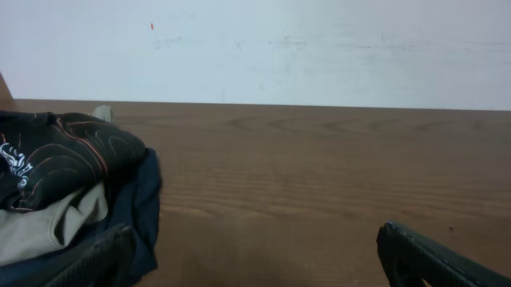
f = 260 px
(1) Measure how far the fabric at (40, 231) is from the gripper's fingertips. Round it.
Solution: 21 cm
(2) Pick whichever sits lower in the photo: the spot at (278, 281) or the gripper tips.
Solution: The spot at (278, 281)
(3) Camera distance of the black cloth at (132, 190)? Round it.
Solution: 32 cm
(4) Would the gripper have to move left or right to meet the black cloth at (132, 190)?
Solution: Left
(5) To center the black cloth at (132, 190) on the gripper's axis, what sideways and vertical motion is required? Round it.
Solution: Left: 15 cm / down: 12 cm
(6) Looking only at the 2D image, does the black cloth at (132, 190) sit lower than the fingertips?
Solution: No
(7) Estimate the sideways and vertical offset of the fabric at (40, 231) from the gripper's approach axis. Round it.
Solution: Left: 17 cm / down: 8 cm
